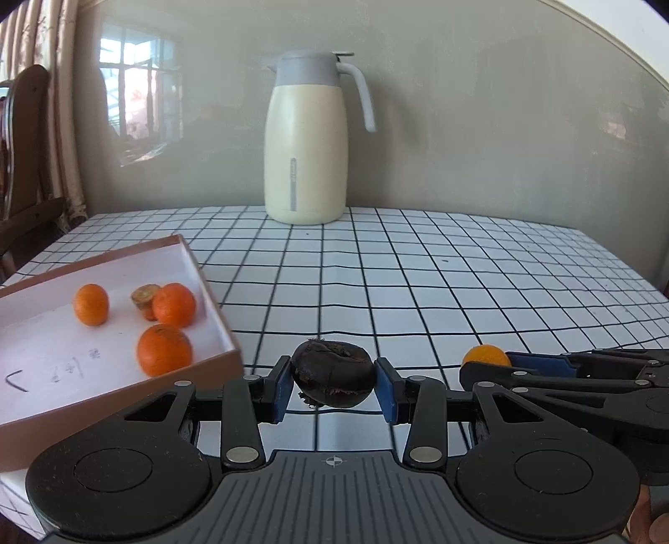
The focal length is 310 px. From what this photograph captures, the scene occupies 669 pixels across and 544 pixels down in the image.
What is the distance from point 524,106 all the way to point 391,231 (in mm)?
429

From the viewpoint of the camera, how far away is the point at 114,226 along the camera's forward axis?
473 mm

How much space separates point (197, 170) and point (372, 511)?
0.64 m

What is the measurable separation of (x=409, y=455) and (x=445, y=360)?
188mm

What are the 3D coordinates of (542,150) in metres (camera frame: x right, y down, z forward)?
(0.458, -0.304, 0.522)

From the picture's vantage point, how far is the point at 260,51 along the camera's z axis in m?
0.44

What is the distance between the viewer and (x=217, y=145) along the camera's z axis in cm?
53.1

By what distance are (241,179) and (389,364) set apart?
0.54 meters

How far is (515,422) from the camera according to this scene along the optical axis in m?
0.07

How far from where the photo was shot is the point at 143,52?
16.12 inches

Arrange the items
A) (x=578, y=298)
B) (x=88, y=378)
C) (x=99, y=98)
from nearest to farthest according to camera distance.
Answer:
(x=88, y=378)
(x=578, y=298)
(x=99, y=98)

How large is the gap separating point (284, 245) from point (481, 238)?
31.5 centimetres

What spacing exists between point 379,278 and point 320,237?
0.13m

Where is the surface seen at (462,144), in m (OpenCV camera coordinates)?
(0.254, -0.284, 0.530)

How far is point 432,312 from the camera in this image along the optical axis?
0.954 feet

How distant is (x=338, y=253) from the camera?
39.4 cm

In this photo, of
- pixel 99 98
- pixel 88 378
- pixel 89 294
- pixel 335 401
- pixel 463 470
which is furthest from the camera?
pixel 99 98

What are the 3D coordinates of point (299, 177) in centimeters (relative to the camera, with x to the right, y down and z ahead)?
(-5.0, -16.0, 42.8)

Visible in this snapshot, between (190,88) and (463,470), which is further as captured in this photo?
(190,88)

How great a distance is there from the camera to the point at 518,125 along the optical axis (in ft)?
1.64

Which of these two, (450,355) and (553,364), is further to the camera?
(450,355)

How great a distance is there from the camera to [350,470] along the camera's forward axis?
0.06 meters

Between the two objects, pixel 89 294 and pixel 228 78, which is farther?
pixel 228 78
